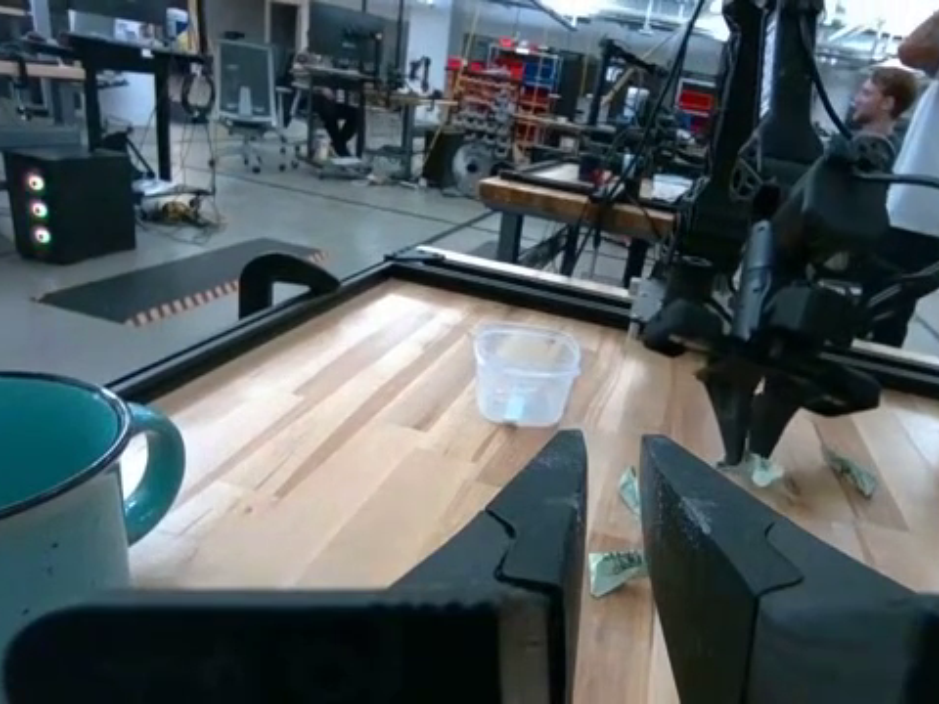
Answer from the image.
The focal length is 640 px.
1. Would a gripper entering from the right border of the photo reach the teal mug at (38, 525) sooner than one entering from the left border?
no
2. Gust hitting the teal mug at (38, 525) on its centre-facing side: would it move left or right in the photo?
left
